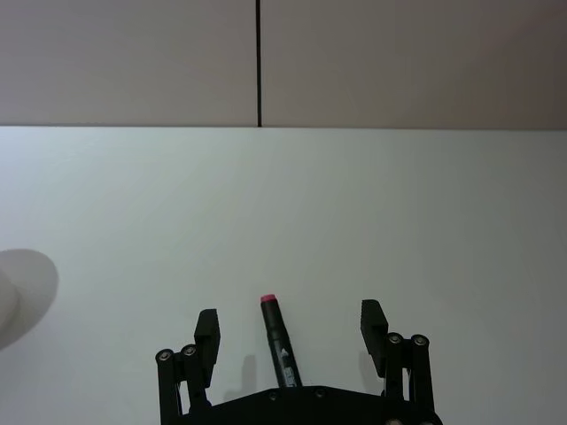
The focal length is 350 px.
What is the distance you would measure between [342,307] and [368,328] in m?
0.139

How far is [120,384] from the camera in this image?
0.248 m

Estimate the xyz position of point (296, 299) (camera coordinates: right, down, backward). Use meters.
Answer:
(0.012, 0.073, -0.295)

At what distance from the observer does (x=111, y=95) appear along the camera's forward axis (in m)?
0.385

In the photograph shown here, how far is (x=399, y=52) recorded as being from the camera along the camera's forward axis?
354 mm

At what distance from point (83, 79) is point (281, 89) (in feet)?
0.694

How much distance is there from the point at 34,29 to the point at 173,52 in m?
0.127

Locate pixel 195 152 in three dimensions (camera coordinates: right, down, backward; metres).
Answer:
(-0.098, -0.068, -0.395)

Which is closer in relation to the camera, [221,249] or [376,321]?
[376,321]

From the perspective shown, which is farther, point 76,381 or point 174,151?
point 174,151

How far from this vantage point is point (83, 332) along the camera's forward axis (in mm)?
267

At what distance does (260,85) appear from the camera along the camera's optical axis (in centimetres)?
38.0

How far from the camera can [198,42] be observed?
0.343 m

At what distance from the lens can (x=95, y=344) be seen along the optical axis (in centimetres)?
26.3

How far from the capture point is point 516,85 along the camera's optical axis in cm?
38.5

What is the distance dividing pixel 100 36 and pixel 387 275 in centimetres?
35.5

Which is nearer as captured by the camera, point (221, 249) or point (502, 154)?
point (221, 249)
